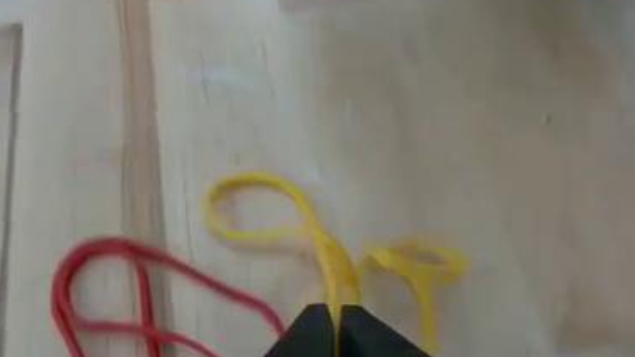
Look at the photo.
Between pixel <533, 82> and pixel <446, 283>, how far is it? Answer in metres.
0.069 m
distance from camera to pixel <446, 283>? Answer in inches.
5.3 in
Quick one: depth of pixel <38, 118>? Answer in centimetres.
16.6 cm
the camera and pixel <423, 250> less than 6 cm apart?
no
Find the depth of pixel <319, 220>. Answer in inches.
5.7 in
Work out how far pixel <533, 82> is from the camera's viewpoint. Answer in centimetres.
16.7 cm
